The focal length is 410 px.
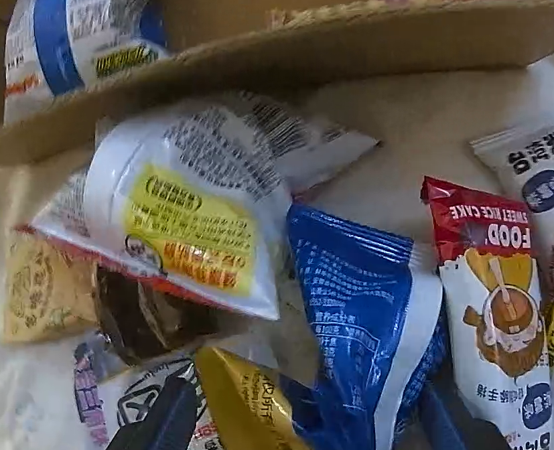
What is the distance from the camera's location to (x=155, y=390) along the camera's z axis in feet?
0.457

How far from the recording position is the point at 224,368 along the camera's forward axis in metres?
0.106

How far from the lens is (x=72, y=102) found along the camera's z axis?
0.107 meters

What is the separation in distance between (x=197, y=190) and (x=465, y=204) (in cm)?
7.6

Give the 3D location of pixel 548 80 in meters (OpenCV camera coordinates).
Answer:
(0.114, -0.067, 0.142)

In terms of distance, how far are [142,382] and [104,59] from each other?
13.4 cm

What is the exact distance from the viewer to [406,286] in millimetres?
106

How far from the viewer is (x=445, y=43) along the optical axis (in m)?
0.110

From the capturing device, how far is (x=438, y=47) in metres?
0.115

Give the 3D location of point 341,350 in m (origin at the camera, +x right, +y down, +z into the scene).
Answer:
(0.016, 0.031, 0.097)

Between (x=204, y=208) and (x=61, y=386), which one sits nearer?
(x=204, y=208)

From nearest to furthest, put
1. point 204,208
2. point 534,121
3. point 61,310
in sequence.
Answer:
point 204,208 → point 534,121 → point 61,310

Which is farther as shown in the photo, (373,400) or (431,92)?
(431,92)

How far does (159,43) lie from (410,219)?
0.448 ft

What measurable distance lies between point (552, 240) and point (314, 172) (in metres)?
0.086

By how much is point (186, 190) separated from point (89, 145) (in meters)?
0.128

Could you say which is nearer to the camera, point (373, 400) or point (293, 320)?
point (373, 400)

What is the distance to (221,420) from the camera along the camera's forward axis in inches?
4.19

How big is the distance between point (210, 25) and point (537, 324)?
188mm

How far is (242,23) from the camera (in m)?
0.182

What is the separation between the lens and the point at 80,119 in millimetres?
133

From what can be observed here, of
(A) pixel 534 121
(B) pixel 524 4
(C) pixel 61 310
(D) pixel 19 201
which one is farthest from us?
(D) pixel 19 201

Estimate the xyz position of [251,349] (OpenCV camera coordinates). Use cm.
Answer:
(-1.0, 4.4, 14.4)
